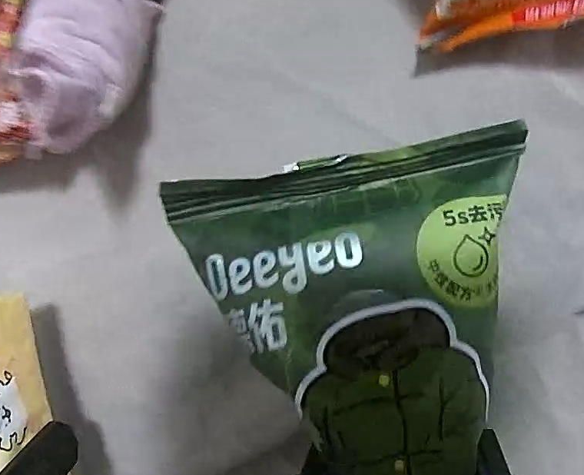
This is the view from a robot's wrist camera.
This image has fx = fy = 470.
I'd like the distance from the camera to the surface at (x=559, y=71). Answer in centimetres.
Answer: About 12.8 centimetres from the camera.
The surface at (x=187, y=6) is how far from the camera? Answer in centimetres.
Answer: Roughly 16.8 centimetres.
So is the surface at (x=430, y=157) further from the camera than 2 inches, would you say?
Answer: yes
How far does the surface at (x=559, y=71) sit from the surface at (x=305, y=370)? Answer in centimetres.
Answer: Best guess: 12.1 centimetres.
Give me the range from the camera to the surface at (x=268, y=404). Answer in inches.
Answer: Estimated at 6.3 inches.
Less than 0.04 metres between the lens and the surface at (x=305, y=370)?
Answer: no
